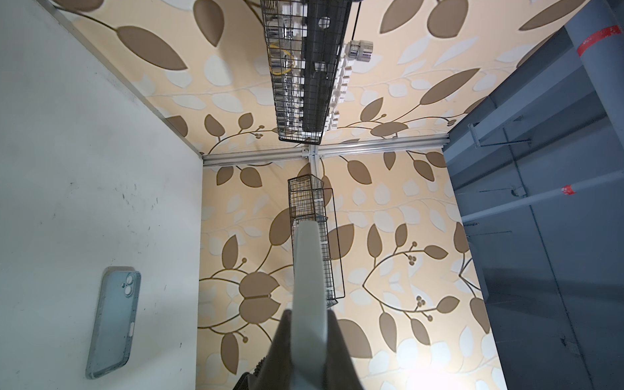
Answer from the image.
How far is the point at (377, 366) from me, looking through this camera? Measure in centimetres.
68.8cm
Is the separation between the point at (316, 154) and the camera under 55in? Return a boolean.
true
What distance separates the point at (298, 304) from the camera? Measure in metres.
0.070m
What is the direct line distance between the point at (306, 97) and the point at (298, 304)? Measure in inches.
13.4in
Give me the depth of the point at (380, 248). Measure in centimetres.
78.7cm
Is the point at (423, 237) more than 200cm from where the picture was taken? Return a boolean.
false
